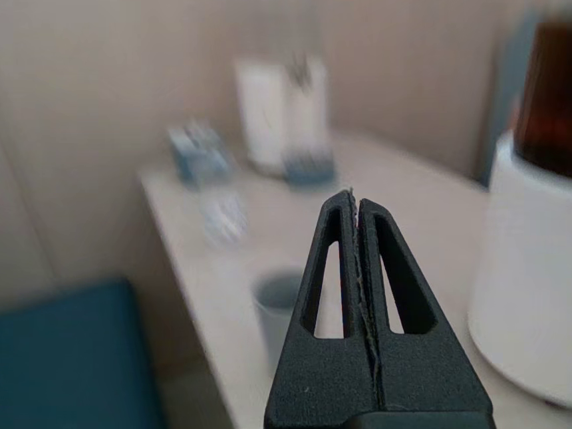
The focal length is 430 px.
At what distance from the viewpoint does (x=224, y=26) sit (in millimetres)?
1159

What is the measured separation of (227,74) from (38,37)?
1.459 feet

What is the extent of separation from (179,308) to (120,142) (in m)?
0.58

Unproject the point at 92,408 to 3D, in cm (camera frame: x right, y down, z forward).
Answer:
(-37.0, 37.3, 83.6)

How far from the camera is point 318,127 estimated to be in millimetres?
1059

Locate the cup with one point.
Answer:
(278, 302)

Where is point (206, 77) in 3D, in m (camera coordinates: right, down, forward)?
(-0.212, -0.369, 1.190)

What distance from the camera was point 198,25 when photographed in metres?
1.13

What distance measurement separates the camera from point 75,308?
3.751ft

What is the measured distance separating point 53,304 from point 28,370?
9.57 inches

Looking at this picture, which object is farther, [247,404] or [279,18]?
[279,18]

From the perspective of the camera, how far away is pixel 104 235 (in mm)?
1241

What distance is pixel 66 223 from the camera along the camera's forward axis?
118.2cm

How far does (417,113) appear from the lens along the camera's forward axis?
147.7 centimetres

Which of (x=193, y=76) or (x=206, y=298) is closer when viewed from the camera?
(x=206, y=298)

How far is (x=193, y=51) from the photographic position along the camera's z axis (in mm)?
1149

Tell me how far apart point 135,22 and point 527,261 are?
3.349 ft

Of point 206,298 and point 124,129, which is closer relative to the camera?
point 206,298
